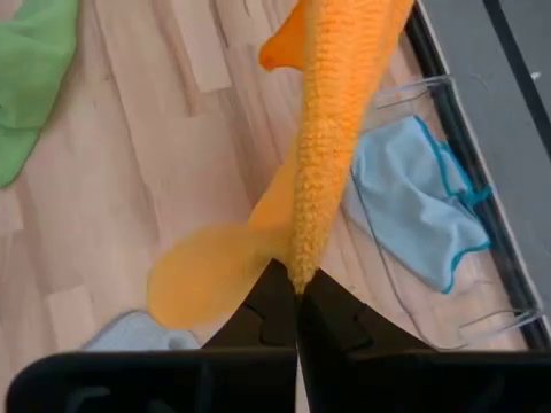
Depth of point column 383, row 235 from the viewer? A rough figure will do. 46 centimeters or so.
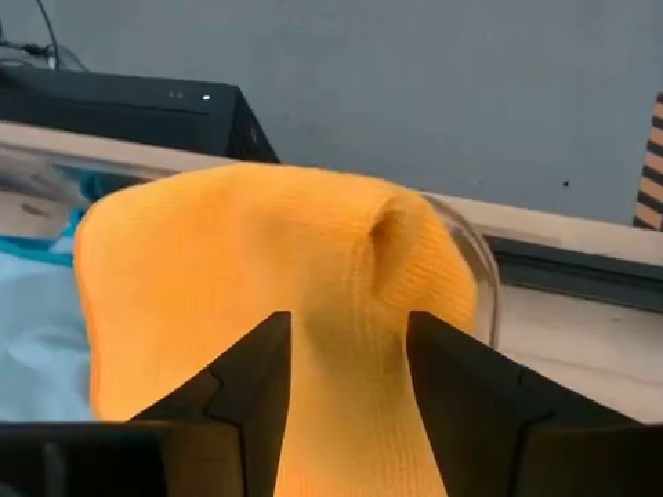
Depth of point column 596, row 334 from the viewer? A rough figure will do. 23 centimeters or so.
